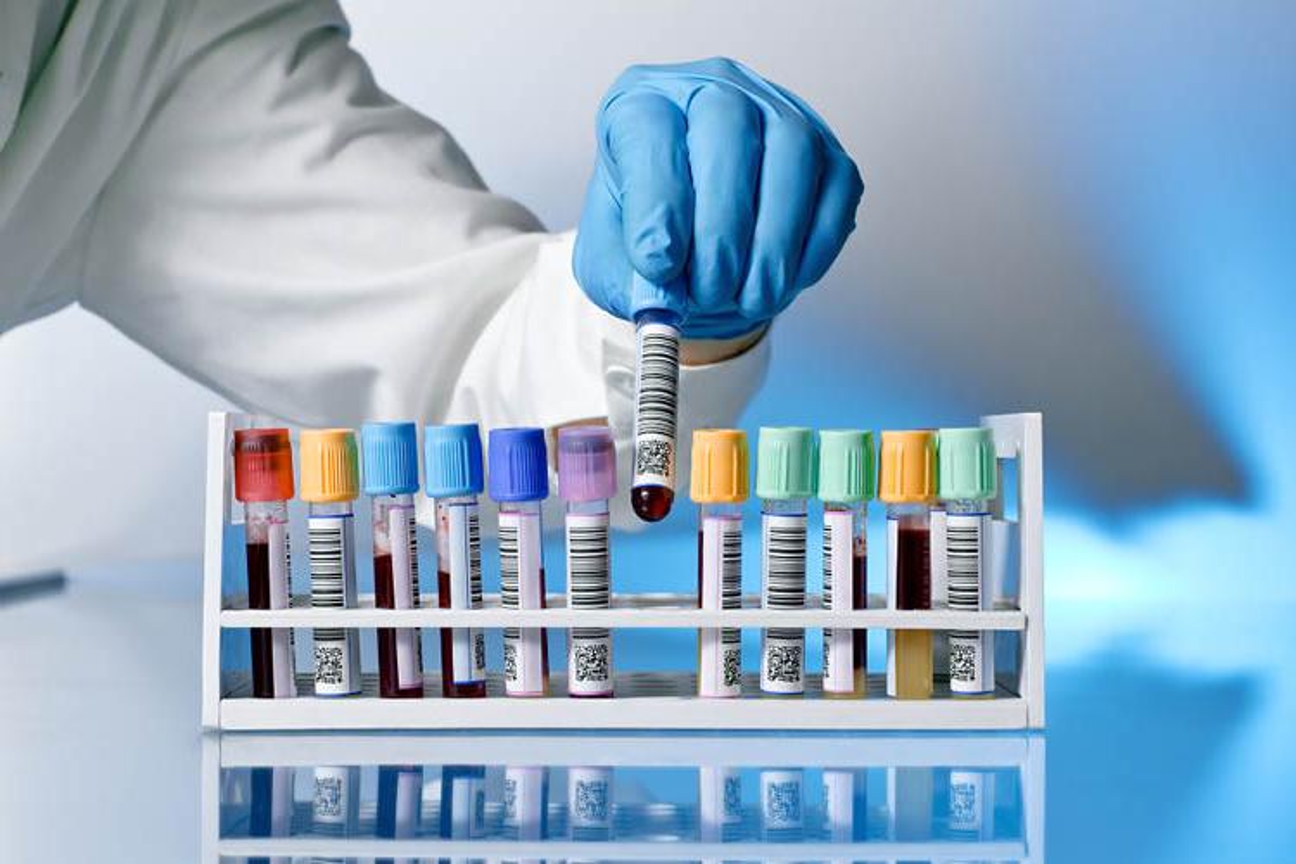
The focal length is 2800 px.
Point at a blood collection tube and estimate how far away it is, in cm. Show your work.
Position in the image: (394, 552)
Edges: (387, 424), (401, 697)
Span in pixels = sqrt((401 - 387)^2 + (697 - 424)^2) = 273 px
Real span ≈ 8.2 cm
Distance = focal length * real span / span in pixels = 2800 * 8.2 / 273 = 84.1 cm
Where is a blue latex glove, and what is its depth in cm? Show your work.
Position in the image: (711, 197)
Edges: (576, 242), (842, 152)
Span in pixels = sqrt((842 - 576)^2 + (242 - 152)^2) = 281 px
Real span ≈ 8.8 cm
Distance = focal length * real span / span in pixels = 2800 * 8.8 / 281 = 87.7 cm
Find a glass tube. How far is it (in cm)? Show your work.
Position in the image: (655, 413)
Edges: (652, 520), (659, 310)
Span in pixels = sqrt((659 - 652)^2 + (520 - 310)^2) = 210 px
Real span ≈ 6.1 cm
Distance = focal length * real span / span in pixels = 2800 * 6.1 / 210 = 81.3 cm
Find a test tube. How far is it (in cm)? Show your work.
Position in the image: (458, 552)
Edges: (451, 427), (465, 697)
Span in pixels = sqrt((465 - 451)^2 + (697 - 427)^2) = 270 px
Real span ≈ 8.1 cm
Distance = focal length * real span / span in pixels = 2800 * 8.1 / 270 = 84.0 cm
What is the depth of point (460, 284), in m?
1.06
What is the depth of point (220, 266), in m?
1.12
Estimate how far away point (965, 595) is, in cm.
83.9
